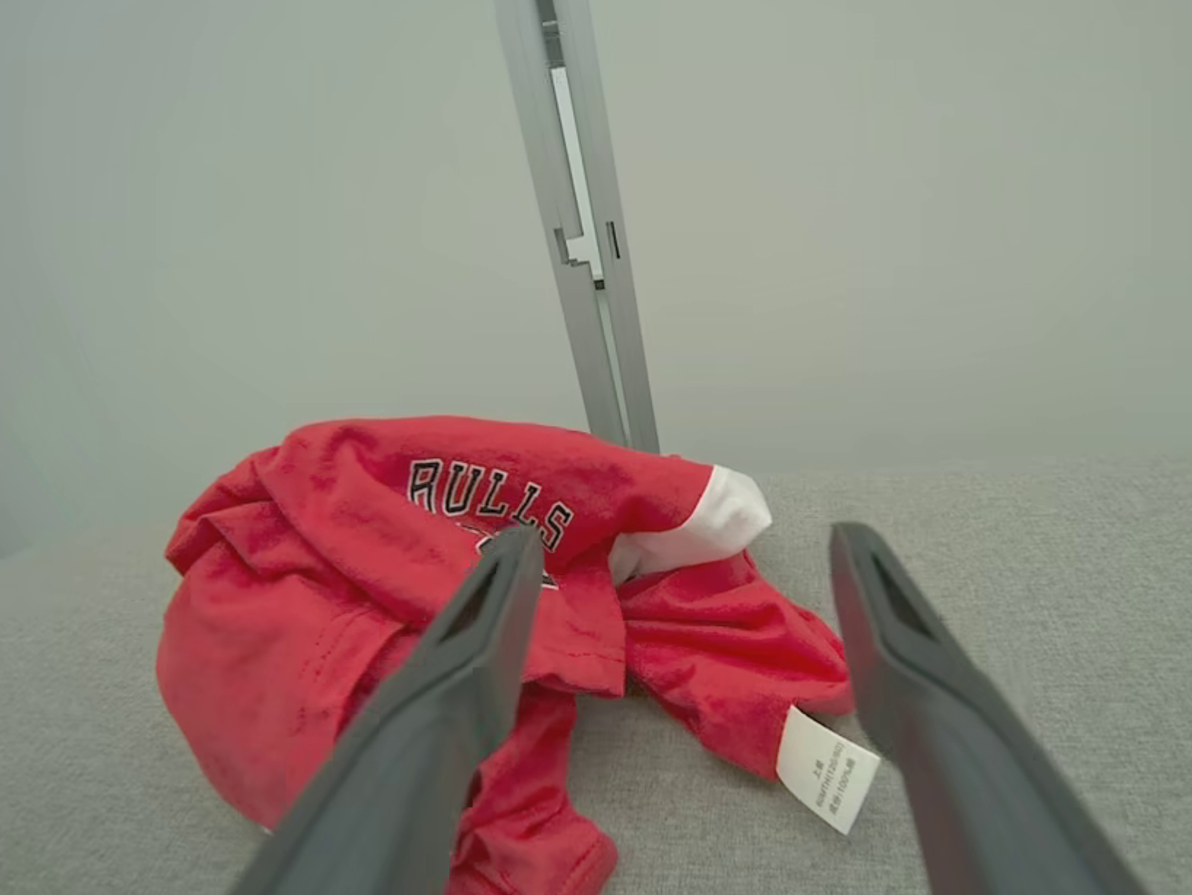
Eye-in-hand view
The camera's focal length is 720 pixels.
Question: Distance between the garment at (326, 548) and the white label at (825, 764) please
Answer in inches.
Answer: 6.6 inches.

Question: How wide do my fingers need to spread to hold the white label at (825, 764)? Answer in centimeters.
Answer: 2.9 centimeters.

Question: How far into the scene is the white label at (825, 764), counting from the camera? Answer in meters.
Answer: 0.221 meters.

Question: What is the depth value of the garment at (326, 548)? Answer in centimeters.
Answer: 22.6 centimeters.

